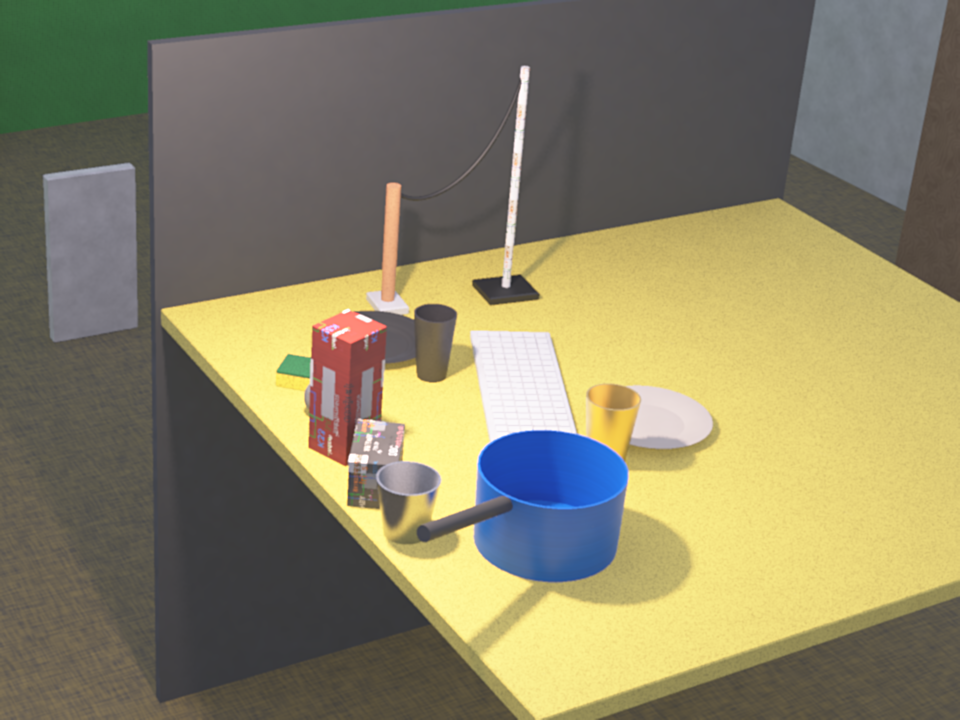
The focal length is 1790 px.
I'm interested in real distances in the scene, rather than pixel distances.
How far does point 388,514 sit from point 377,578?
1.116m

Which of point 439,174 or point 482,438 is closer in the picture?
point 482,438

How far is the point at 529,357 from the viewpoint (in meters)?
2.837

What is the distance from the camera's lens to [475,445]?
8.581 ft

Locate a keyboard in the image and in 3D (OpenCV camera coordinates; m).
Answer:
[520,382], at (0.063, 0.035, 2.763)

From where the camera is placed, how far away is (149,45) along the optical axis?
2725 millimetres

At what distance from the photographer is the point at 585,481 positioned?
2.454m

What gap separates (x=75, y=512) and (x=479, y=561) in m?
1.721

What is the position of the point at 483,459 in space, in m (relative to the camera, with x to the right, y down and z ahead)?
(0.005, 0.133, 2.386)

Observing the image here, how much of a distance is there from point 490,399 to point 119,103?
354.5cm

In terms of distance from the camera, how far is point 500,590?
2.296 metres

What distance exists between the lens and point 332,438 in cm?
253.2

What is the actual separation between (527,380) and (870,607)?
2.248ft

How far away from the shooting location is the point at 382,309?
295.5 cm

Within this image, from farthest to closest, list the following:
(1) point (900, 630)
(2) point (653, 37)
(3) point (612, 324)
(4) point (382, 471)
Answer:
(1) point (900, 630)
(2) point (653, 37)
(3) point (612, 324)
(4) point (382, 471)

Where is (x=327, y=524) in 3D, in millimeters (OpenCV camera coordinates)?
(-283, 305, 3319)

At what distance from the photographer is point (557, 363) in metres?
2.836

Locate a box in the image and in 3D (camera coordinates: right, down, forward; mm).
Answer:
(370, 458), at (-148, 133, 2422)

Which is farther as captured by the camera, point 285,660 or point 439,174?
point 285,660
